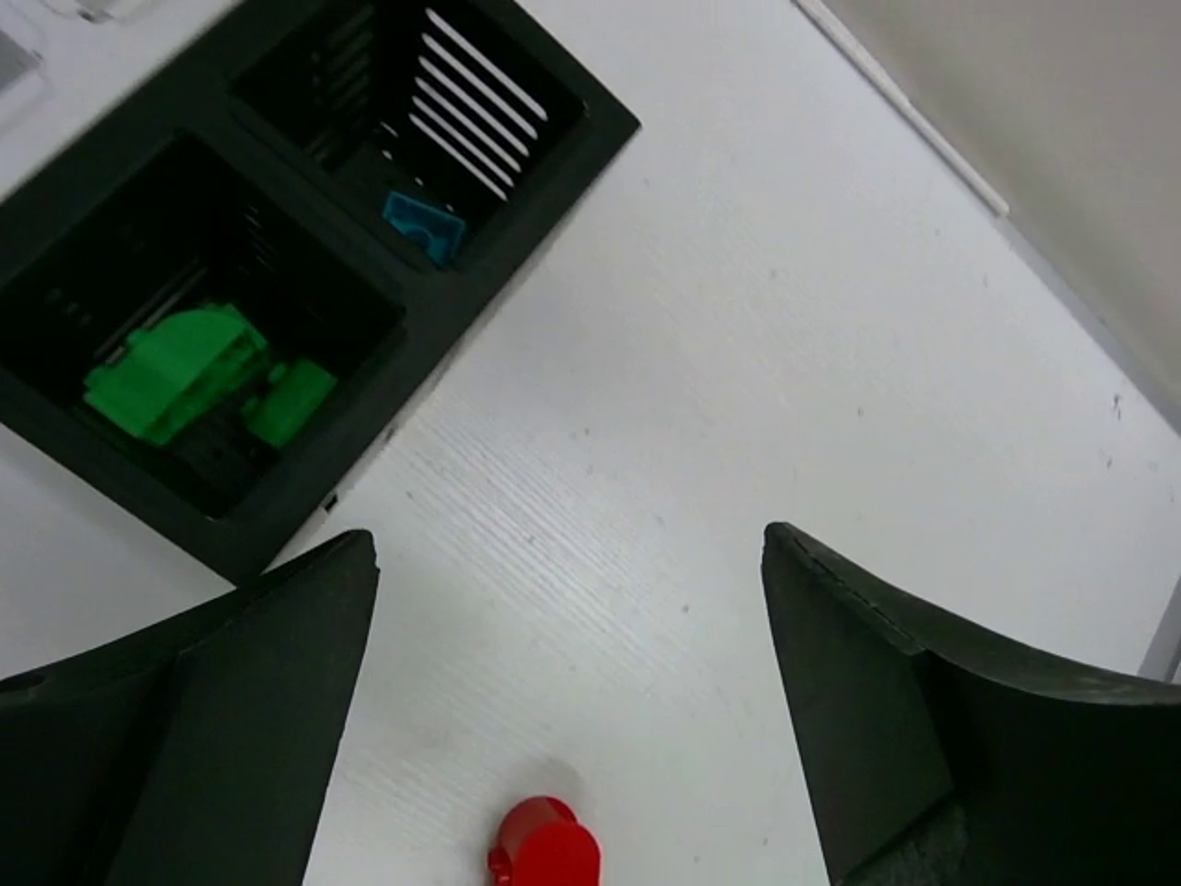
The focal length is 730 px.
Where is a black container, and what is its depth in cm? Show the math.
Position in the image: (235, 185)
Opposite edges: (123, 102), (440, 362)
Size in pixels = √((440 - 123)² + (362 - 102)²) = 410 px
Actual size ≈ 10.6 cm
Distance from the camera = focal length · actual size / size in pixels = 730 · 10.6 / 410 = 18.9 cm
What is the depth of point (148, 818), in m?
0.073
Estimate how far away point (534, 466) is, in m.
0.349
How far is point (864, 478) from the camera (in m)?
0.411
